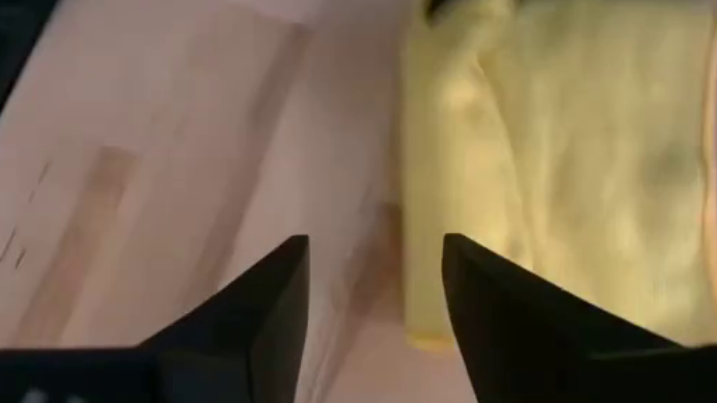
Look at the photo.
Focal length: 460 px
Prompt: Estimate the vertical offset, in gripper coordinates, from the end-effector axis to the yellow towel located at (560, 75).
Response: Shift 0.030 metres up.

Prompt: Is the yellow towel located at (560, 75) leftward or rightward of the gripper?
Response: Pretty sure it's right.

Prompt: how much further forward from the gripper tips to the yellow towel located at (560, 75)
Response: About 0.082 metres.

